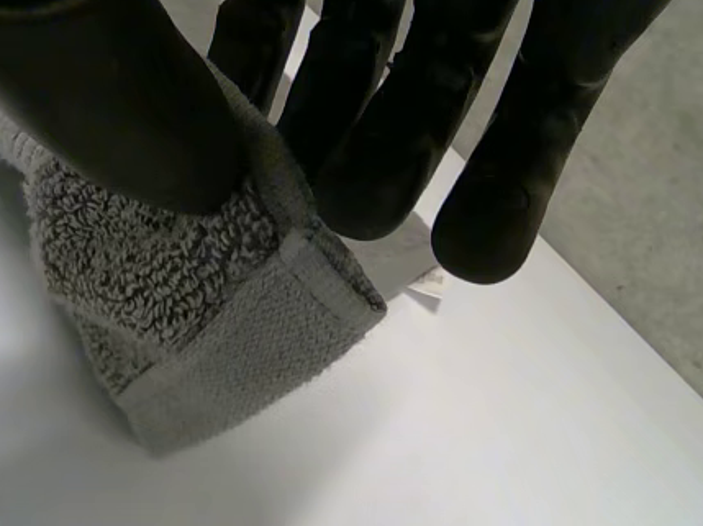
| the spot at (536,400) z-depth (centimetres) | 38 |
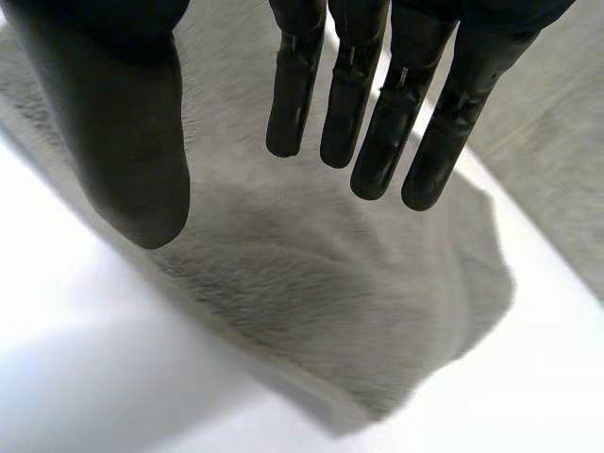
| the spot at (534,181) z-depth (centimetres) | 59 |
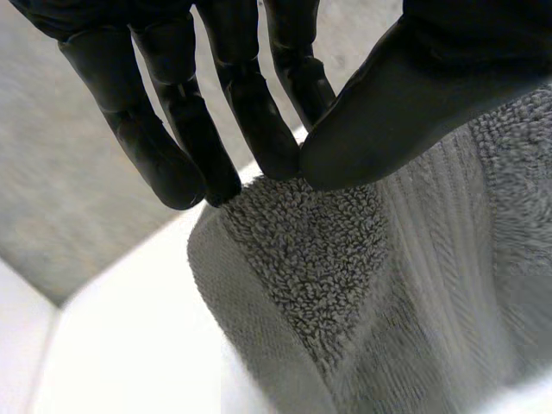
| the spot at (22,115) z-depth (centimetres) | 55 |
